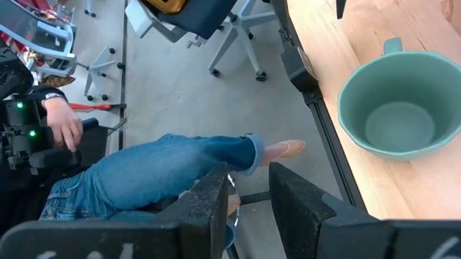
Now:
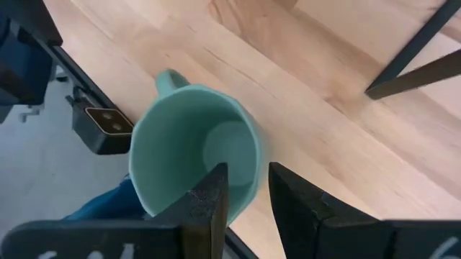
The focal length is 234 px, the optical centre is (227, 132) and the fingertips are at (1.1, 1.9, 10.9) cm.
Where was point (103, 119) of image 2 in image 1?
[304, 59]
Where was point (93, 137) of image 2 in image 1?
[294, 68]
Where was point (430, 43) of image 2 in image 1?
out of view
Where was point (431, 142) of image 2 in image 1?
out of view
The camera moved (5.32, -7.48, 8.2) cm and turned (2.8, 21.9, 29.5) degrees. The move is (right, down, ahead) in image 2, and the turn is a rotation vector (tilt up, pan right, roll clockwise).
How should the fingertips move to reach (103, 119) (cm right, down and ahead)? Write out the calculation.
Same point in image 1: (304, 59)
Lens distortion: small
Without the rotation = (304, 59) rotated by (-2.8, -21.9, -29.5) degrees = (174, 67)
Parallax in x = 174 − 103 = 71 px
Pixels from centre = 174 − 227 = -53 px
Depth = (focal length × move right − pixels from centre × move ahead) ÷ parallax = (234 × 5.32 − (-53) × 8.2) ÷ 71 = (1244.88 − (-434.6)) ÷ 71 = 1679.48 ÷ 71 = 23.7 cm
Right of the camera = (x − centre x) × depth ÷ focal length = (103 − 227) × 23.7 ÷ 234 = -12.6 cm
Down from the camera = (y − centre y) × depth ÷ focal length = (119 − 132) × 23.7 ÷ 234 = -1.3 cm
Offset = (right, down, depth) − fingertips = (-12.6, -1.3, 23.7) − (1.1, 1.9, 10.9) = (-13.7, -3.2, 12.8) cm
Between the fingers? no
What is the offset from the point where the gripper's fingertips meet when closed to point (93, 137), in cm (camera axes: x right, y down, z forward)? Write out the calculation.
Same point in image 1: (294, 68)
Lens distortion: small
Without the rotation = (294, 68) rotated by (-2.8, -21.9, -29.5) degrees = (170, 79)
Parallax in x = 170 − 93 = 77 px
Pixels from centre = 170 − 227 = -57 px
Depth = (focal length × move right − pixels from centre × move ahead) ÷ parallax = (234 × 5.32 − (-57) × 8.2) ÷ 77 = (1244.88 − (-467.4)) ÷ 77 = 1712.28 ÷ 77 = 22.2 cm
Right of the camera ≈ -12.9 cm
Down from the camera ≈ 0.5 cm
Offset = (right, down, depth) − fingertips = (-12.9, 0.5, 22.2) − (1.1, 1.9, 10.9) = (-14.0, -1.4, 11.3) cm
Between the fingers? no
